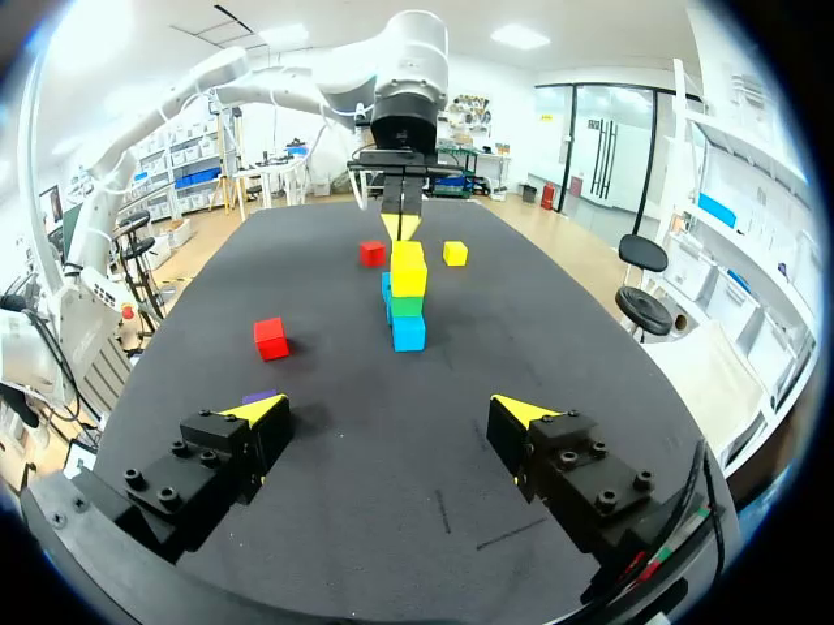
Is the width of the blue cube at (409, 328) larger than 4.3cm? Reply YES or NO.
NO
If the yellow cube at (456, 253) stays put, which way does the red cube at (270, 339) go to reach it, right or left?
right
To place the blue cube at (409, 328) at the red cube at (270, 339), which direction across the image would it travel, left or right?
left
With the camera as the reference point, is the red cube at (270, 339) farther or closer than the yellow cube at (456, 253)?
closer
